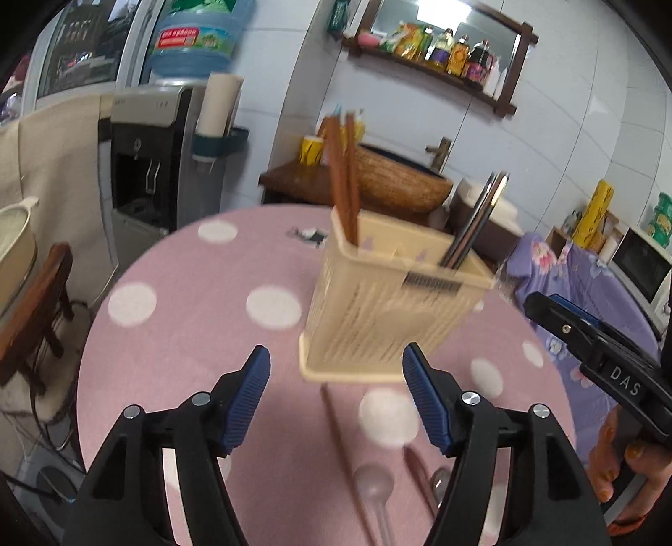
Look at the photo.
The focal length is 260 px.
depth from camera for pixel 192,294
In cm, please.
Roughly 28 cm.
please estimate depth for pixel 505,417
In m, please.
It's about 0.06 m away.
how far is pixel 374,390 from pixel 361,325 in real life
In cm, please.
About 10 cm apart.
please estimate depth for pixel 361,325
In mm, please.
200 mm from the camera.
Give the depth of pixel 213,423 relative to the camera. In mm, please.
It's roughly 64 mm from the lens.
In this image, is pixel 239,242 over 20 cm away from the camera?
yes
